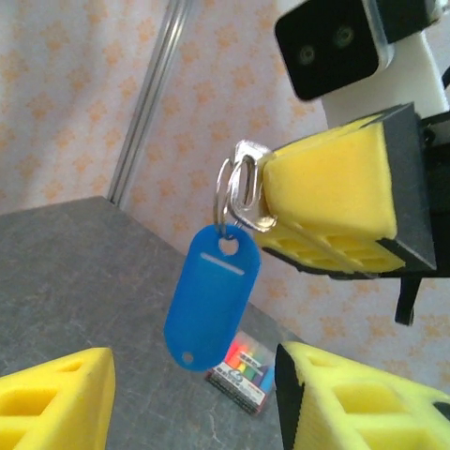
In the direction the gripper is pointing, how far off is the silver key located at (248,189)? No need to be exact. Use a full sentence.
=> To be level with the silver key located at (248,189), the gripper must still advance 3 cm.
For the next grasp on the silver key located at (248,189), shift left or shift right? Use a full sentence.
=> Relative to my fingers, the silver key located at (248,189) is on my right.
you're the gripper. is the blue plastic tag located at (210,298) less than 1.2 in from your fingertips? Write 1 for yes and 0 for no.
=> 1
